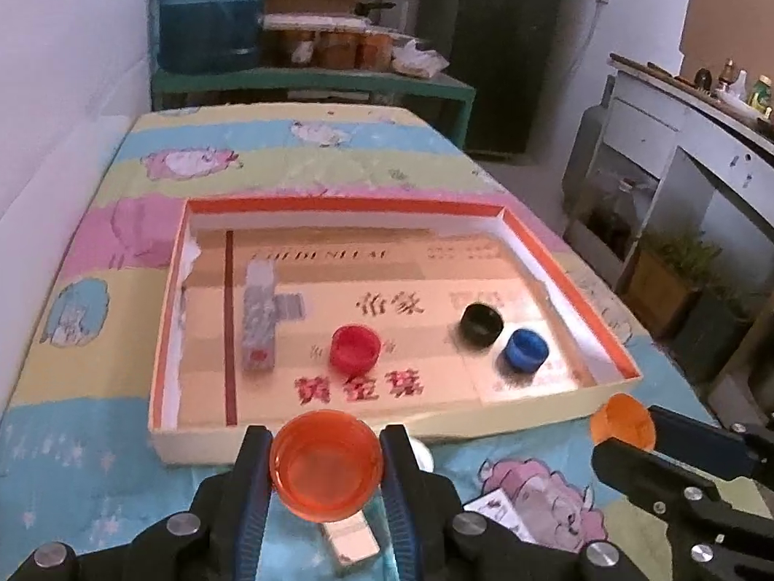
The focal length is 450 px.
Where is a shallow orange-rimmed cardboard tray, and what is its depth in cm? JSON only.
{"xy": [391, 265], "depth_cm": 35.5}
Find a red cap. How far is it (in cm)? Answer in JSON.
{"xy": [355, 348], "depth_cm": 27.7}
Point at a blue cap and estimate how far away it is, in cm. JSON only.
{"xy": [525, 351], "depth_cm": 29.0}
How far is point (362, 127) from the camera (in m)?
0.65
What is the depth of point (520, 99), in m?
1.98
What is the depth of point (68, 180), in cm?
37.0
